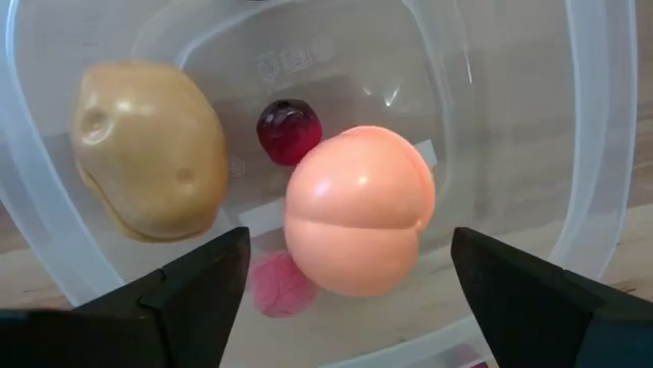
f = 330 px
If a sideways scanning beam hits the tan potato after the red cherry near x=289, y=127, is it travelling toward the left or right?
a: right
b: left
b
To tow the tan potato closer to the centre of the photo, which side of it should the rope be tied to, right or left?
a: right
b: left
a
